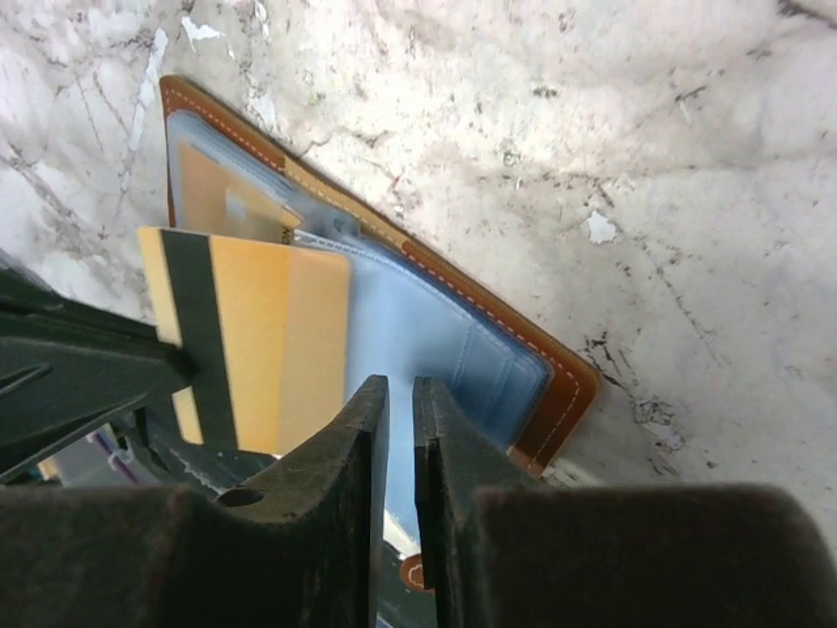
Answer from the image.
Q1. Left/right offset of the tan credit card located at [251, 297] with respect to the end effector? No need to be exact.
A1. left 41 mm

Q2. Would a 9 mm advance of the TCP along its approach vector fall short of the tan credit card located at [251, 297]?
A2. yes

